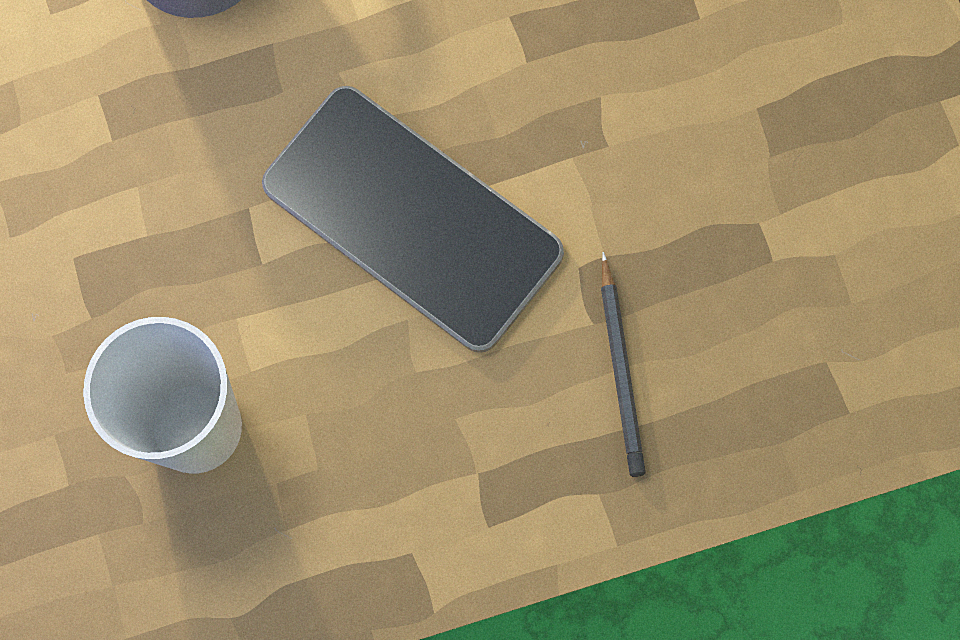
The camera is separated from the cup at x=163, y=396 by 45 in.
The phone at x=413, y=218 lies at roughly 46 in from the camera.
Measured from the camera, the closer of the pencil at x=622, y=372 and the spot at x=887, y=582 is the pencil at x=622, y=372.
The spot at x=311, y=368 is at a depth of 46 in.
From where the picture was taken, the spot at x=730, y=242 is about 46 in away.
